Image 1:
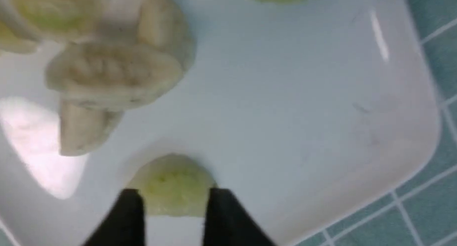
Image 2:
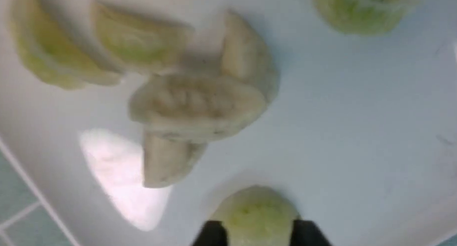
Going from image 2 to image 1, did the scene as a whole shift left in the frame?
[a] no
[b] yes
[b] yes
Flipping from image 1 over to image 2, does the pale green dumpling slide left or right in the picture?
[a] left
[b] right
[b] right
